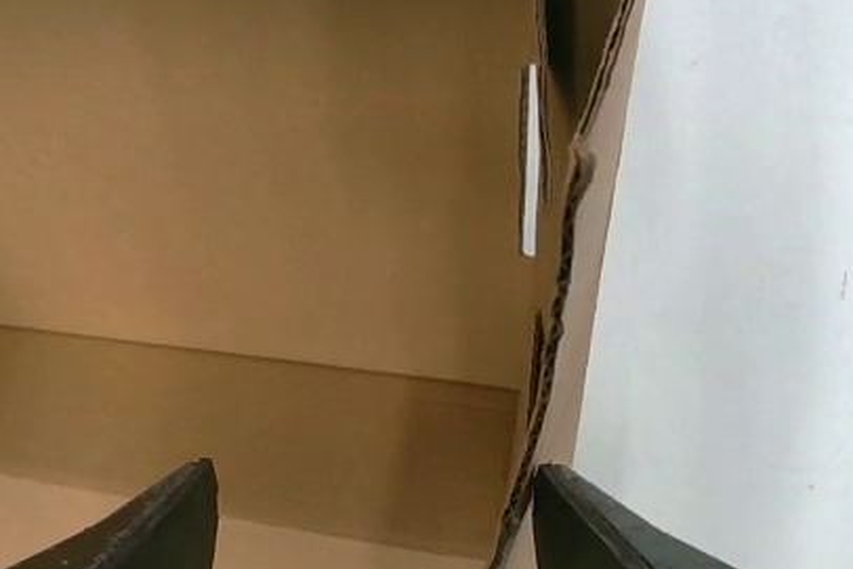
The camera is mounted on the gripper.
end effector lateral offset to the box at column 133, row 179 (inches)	2.6 left
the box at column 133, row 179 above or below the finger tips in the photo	above
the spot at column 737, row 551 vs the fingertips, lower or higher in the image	lower
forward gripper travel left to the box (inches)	4.2
